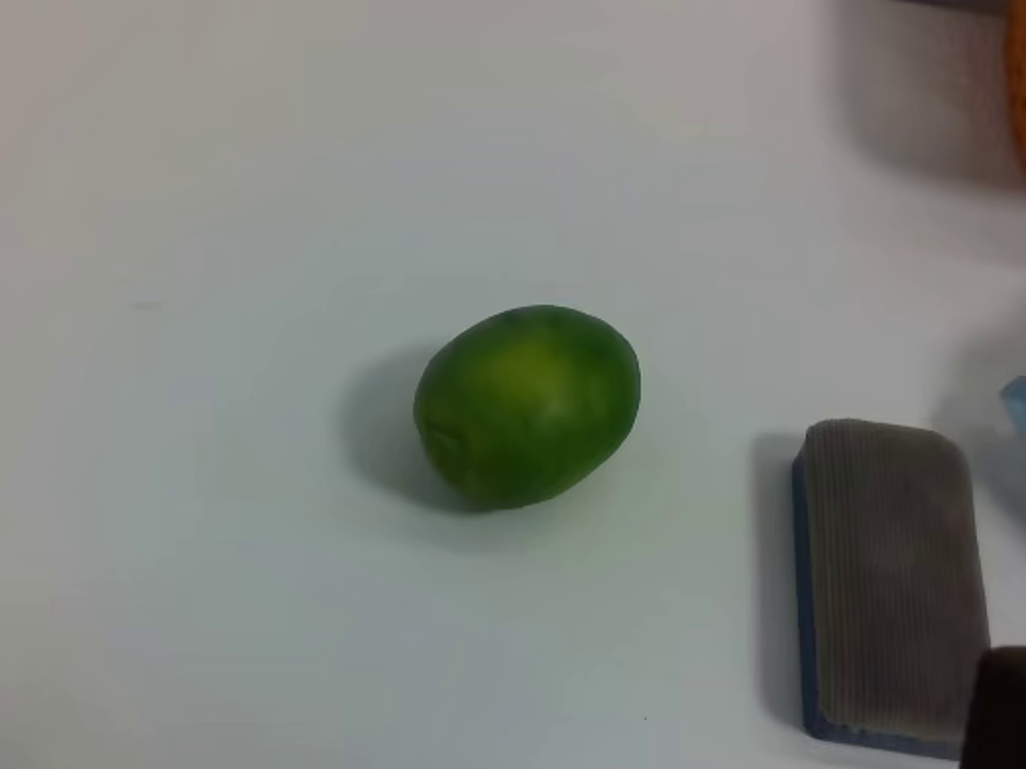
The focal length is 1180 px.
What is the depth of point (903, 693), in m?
0.27
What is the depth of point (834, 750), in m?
0.28
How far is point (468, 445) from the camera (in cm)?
28.8
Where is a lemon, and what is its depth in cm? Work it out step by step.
Position in the image: (527, 406)
Edge pixels: (435, 467), (621, 336)
Size in the image = sqrt((621 - 435)^2 + (467 - 336)^2) = 228 px
Real size: about 5.6 cm
Depth = focal length * real size / size in the image = 1180 * 5.6 / 228 = 29.0 cm
